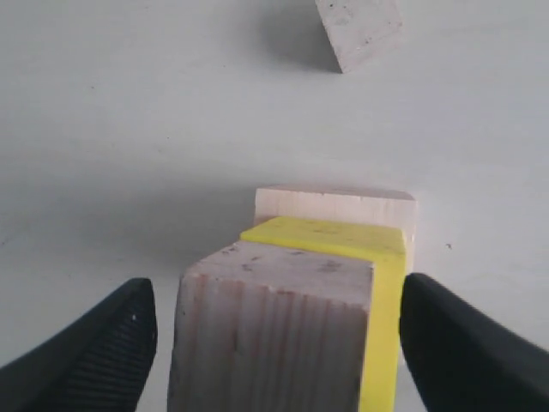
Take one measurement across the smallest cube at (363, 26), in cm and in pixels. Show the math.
Real size ≈ 4.1 cm
Endpoints: (328, 38), (400, 14)
Size in pixels = √((400 - 328)² + (38 - 14)²) = 76 px
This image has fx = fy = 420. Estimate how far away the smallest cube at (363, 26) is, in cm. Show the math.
Depth = focal length × real size / size in pixels = 420 × 4.1 / 76 = 22.7 cm
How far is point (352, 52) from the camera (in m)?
0.244
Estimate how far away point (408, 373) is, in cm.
28.2
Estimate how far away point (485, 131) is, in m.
0.262
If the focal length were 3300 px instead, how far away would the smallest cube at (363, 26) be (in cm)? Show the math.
Depth = focal length × real size / size in pixels = 3300 × 4.1 / 76 = 178.0 cm
